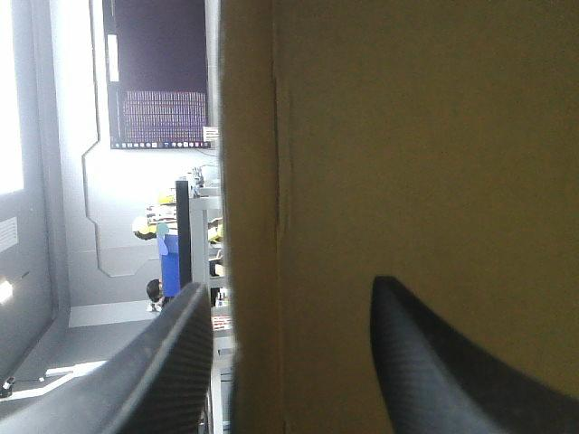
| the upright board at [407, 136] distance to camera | 0.5 feet |
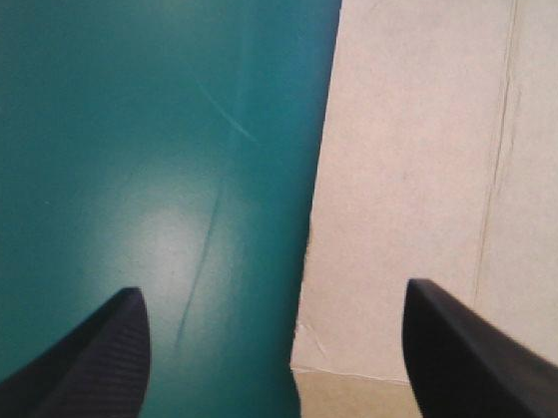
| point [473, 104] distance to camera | 0.9 feet |
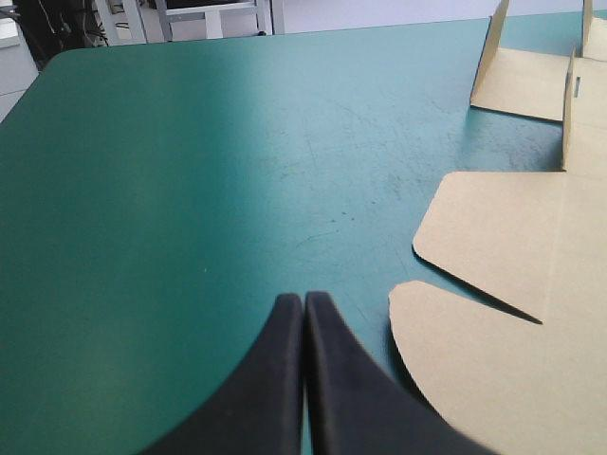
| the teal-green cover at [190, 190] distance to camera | 1.5 feet |
